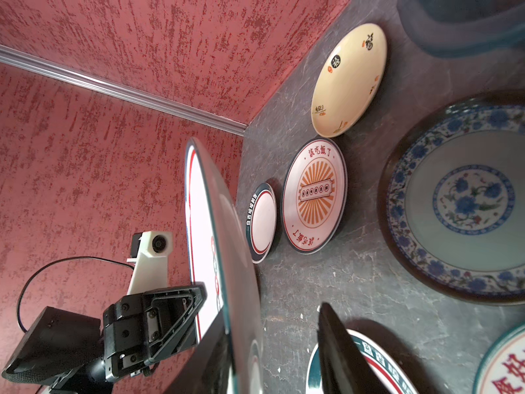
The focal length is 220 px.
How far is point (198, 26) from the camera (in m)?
0.49
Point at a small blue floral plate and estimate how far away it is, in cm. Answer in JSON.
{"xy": [485, 185], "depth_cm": 17.4}
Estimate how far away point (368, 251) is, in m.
0.27
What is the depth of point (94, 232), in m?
0.67
